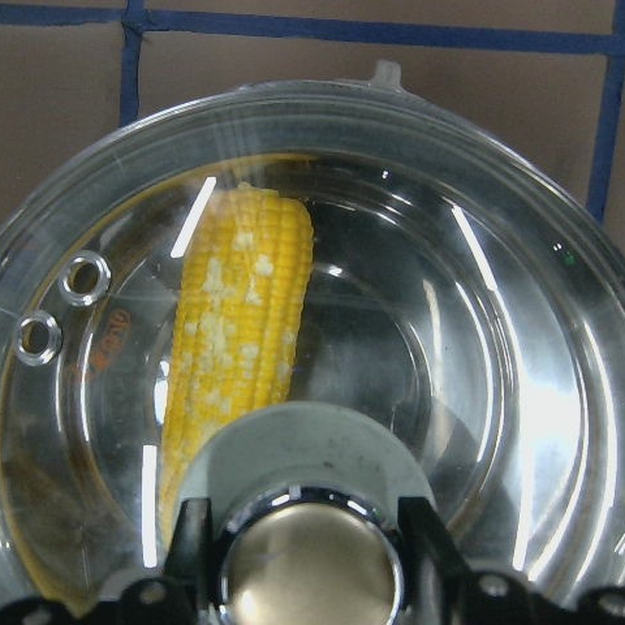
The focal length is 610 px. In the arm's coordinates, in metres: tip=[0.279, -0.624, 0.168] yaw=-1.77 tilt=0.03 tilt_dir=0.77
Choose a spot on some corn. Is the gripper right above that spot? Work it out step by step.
Corn: pixel (249, 253)
Spot straight below the gripper: (303, 530)
Offset right in the picture ~ -0.017 m
Offset up in the picture ~ 0.074 m
Picture right, in the arm's axes = (cos(yaw), sin(yaw)) = (cos(-1.77), sin(-1.77)) = (-0.198, -0.980)
Picture up, in the arm's axes = (-sin(yaw), cos(yaw)) = (0.980, -0.198)
Move = offset right * picture right + offset up * picture up = -0.017 * (-0.198, -0.980) + 0.074 * (0.980, -0.198) = (0.076, 0.002) m
New position = tip + move = (0.279, -0.624) + (0.076, 0.002) = (0.355, -0.622) m
Length of the move = sqrt(0.076**2 + 0.002**2) = 0.076 m
Lined up (within 0.02 m)? 0.076 >= 0.02, so no
